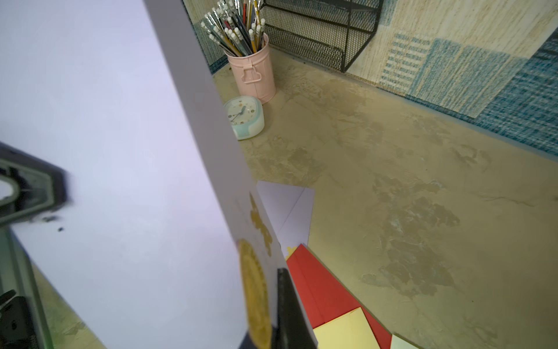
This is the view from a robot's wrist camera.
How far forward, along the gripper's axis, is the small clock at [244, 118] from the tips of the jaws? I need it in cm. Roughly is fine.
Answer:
Approximately 36 cm
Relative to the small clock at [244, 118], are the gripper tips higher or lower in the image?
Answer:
Lower
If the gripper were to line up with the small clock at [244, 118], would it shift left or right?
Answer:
Left
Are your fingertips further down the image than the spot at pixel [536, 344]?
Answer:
No
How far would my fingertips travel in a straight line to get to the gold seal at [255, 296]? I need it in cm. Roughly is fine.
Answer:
Approximately 3 cm
